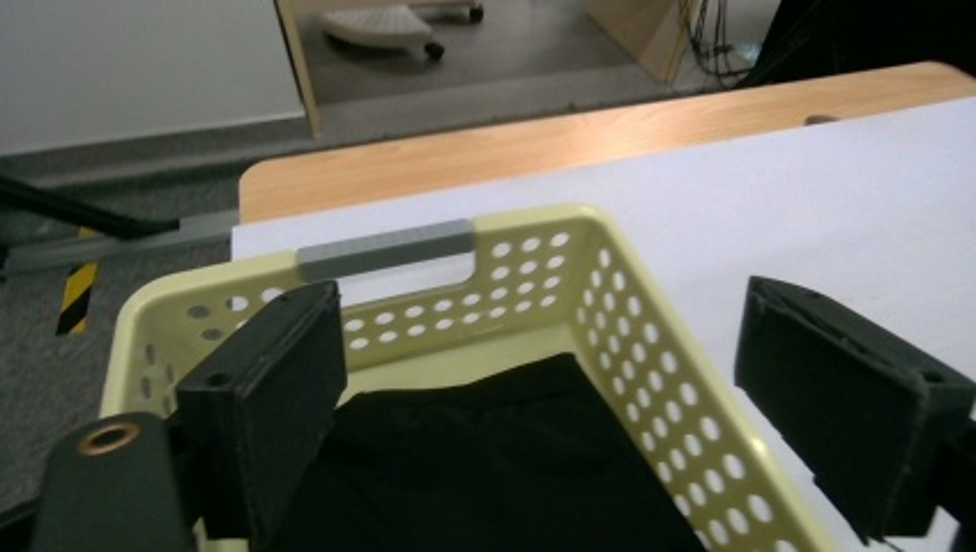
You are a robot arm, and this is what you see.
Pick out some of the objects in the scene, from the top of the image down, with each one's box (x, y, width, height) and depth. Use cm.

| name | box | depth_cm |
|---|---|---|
| yellow plastic basket | [101, 205, 735, 347] | 26.8 |
| black cloth | [272, 354, 430, 198] | 22.4 |

